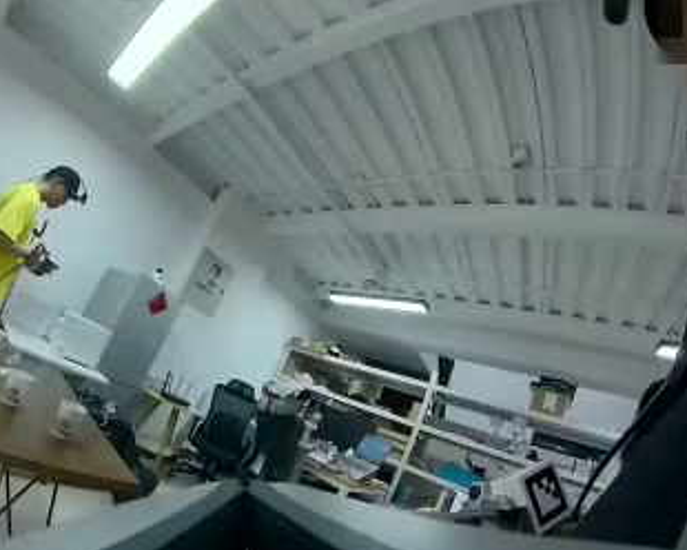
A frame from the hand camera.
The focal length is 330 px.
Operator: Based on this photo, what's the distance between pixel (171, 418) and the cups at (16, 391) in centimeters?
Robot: 209
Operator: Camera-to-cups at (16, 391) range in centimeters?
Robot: 56
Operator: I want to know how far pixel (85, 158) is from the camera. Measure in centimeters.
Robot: 218
